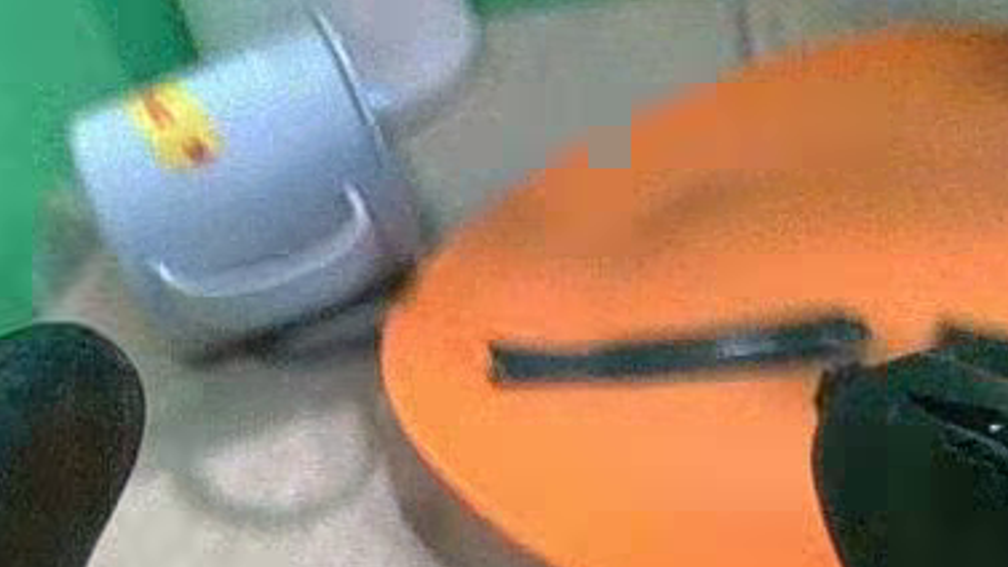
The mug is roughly 3.3 inches across.
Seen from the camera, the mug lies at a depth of 11.9 inches.
